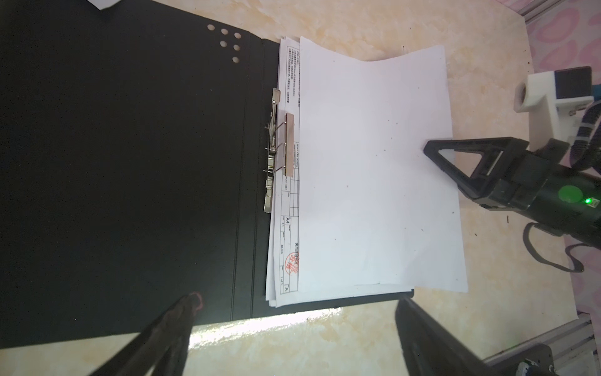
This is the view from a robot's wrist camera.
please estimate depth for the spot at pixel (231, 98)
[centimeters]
24.1cm.
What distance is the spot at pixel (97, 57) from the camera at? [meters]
0.199m.
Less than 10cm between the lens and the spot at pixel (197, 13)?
Nope.
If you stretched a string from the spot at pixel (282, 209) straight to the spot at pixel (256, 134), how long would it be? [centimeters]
8.7cm.
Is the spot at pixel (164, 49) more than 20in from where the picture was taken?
Nope.
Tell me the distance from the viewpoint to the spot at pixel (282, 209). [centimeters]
24.5cm.
